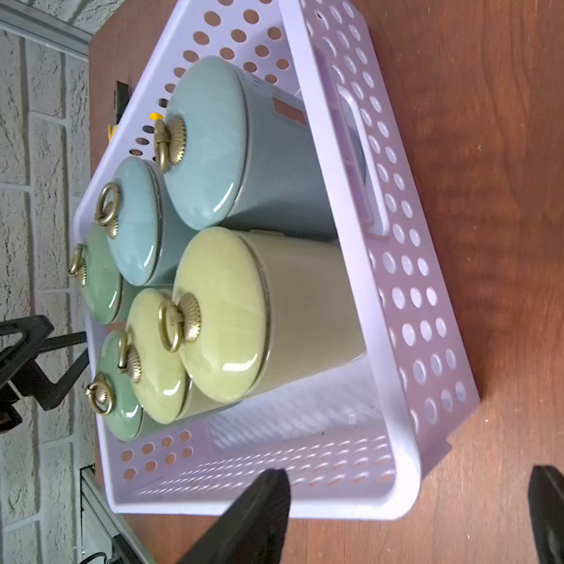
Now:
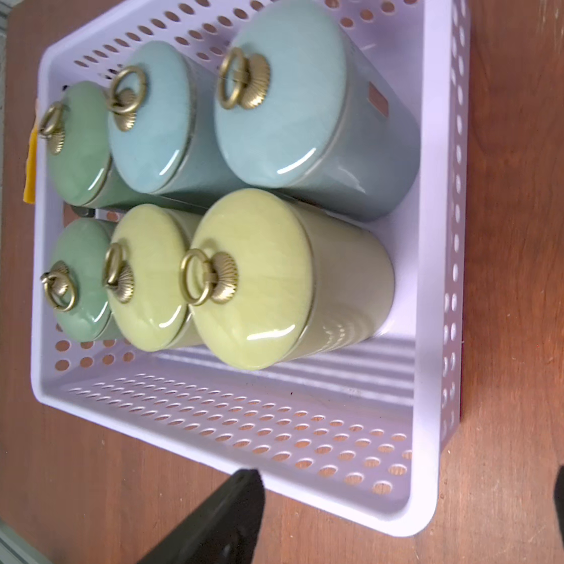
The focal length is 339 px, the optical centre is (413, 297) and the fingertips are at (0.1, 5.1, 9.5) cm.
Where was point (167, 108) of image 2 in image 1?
[137, 202]
